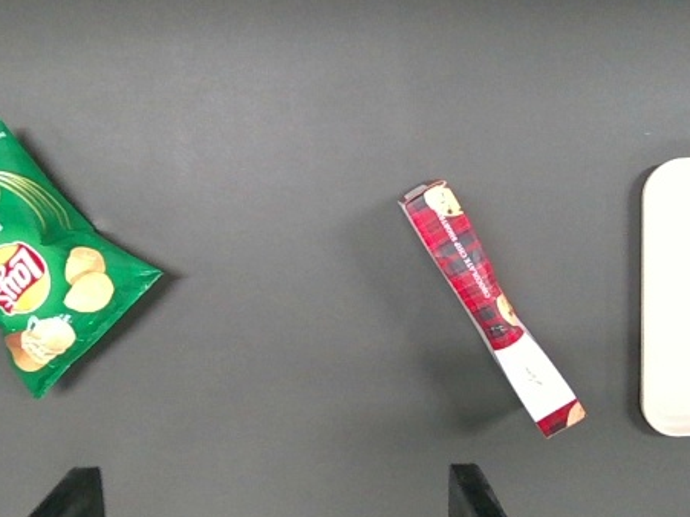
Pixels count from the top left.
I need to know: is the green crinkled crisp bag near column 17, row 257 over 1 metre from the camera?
no
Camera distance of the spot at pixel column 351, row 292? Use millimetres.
It's about 581 millimetres away.
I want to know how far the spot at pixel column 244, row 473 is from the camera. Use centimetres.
The depth is 59.1 centimetres.
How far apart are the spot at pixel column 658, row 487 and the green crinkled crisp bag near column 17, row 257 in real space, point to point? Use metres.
About 0.644 metres.
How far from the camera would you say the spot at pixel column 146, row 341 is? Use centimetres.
57.6 centimetres, roughly.
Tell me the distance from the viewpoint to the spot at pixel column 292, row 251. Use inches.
It's about 22.6 inches away.
